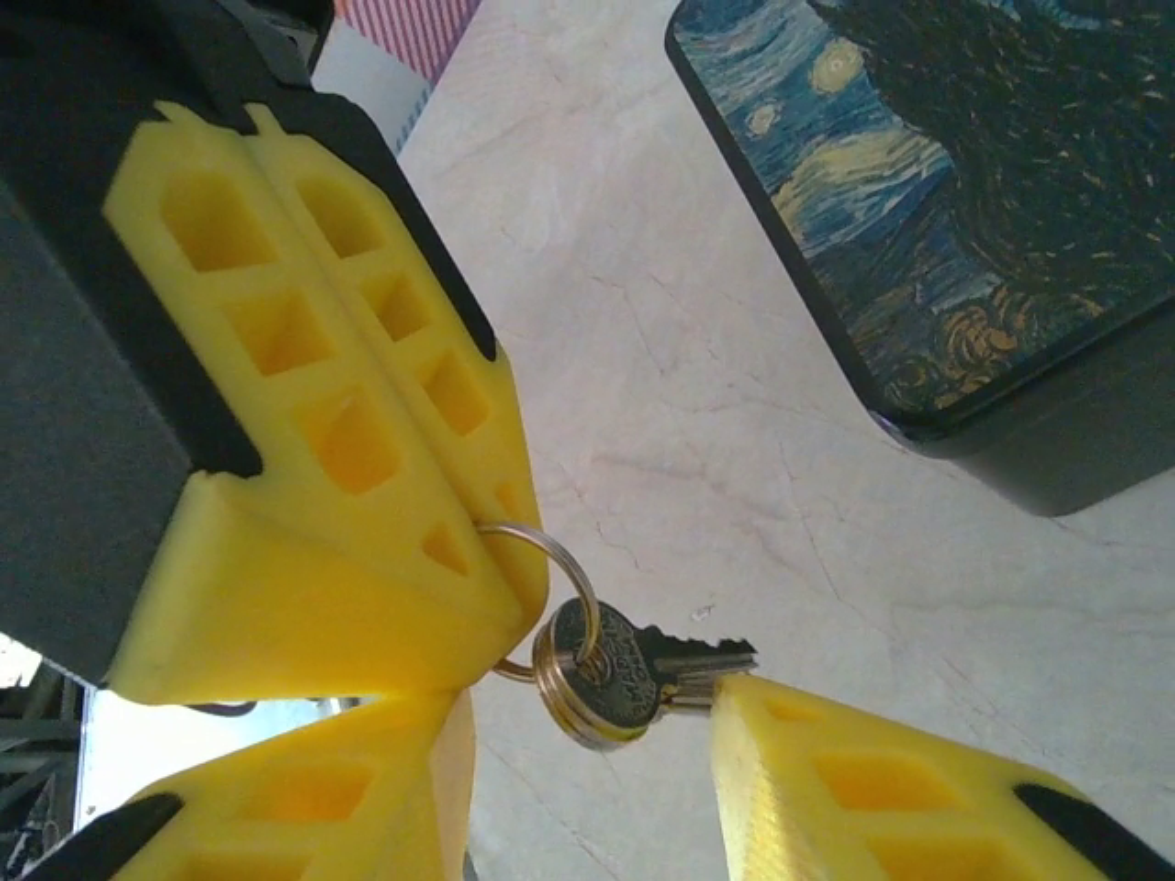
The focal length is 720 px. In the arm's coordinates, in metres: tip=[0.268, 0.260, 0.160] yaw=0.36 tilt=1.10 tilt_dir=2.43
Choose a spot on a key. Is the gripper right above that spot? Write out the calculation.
Key: pixel (641, 672)
Where the gripper would land: (590, 715)
Offset right in the picture ≈ 0.009 m
Offset up in the picture ≈ 0.004 m
Picture right, in the arm's axes = (cos(yaw), sin(yaw)) = (cos(0.36), sin(0.36)) = (0.936, 0.352)
Picture up, in the arm's axes = (-sin(yaw), cos(yaw)) = (-0.352, 0.936)
Move = offset right × picture right + offset up × picture up = 0.009 × (0.936, 0.352) + 0.004 × (-0.352, 0.936) = (0.007, 0.007) m
New position = tip + move = (0.268, 0.260) + (0.007, 0.007) = (0.275, 0.267) m
Distance to move = √(0.007² + 0.007²) = 0.010 m
Lined up (within 0.02 m)? 0.010 < 0.02, so yes
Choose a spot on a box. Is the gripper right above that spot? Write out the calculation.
Box: pixel (955, 221)
Where the gripper would land: (590, 715)
Offset right in the picture ≈ 0.046 m
Offset up in the picture ≈ 0.093 m
Picture right, in the arm's axes = (cos(yaw), sin(yaw)) = (cos(0.36), sin(0.36)) = (0.936, 0.352)
Picture up, in the arm's axes = (-sin(yaw), cos(yaw)) = (-0.352, 0.936)
Move = offset right × picture right + offset up × picture up = 0.046 × (0.936, 0.352) + 0.093 × (-0.352, 0.936) = (0.010, 0.103) m
New position = tip + move = (0.268, 0.260) + (0.010, 0.103) = (0.278, 0.363) m
Distance to move = √(0.010² + 0.103²) = 0.103 m
Lined up (within 0.02 m)? 0.103 ≥ 0.02, so no
